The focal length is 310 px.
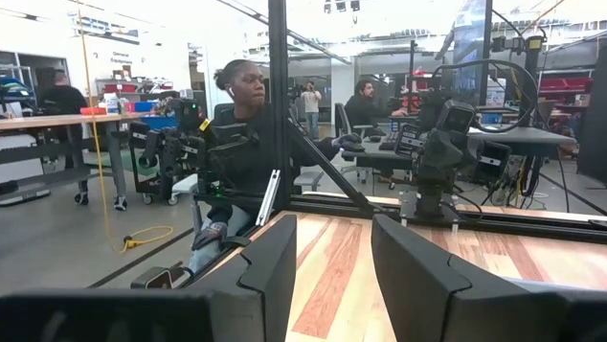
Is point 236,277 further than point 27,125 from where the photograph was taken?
No

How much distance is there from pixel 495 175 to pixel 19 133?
13.592 ft

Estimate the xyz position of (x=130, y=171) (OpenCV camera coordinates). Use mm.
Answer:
(-2019, 12, 3628)

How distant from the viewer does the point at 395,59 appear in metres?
4.508

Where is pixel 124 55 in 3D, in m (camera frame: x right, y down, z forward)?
(-2.718, -1.762, 4.719)

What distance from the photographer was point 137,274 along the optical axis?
6.760ft

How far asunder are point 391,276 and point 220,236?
0.640m

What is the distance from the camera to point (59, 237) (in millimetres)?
2620

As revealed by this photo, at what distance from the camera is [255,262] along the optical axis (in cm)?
7.0

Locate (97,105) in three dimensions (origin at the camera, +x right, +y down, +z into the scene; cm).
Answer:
(-227.7, -71.8, 342.0)

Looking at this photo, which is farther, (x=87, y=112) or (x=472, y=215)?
(x=87, y=112)

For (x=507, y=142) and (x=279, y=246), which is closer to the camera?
(x=279, y=246)

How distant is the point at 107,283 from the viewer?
1975 millimetres

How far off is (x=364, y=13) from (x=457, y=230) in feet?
14.861

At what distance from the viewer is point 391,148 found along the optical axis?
1.347m

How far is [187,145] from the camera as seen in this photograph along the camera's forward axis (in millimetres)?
818

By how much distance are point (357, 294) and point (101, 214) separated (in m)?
3.411

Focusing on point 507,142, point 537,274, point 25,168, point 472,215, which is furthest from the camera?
point 25,168

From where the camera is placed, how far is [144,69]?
15.888 ft

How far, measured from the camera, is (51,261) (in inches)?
87.82

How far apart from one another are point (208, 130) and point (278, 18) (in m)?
0.356

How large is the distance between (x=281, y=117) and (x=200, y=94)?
15.022ft

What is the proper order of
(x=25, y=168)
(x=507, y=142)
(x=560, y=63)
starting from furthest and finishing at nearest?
(x=560, y=63), (x=25, y=168), (x=507, y=142)
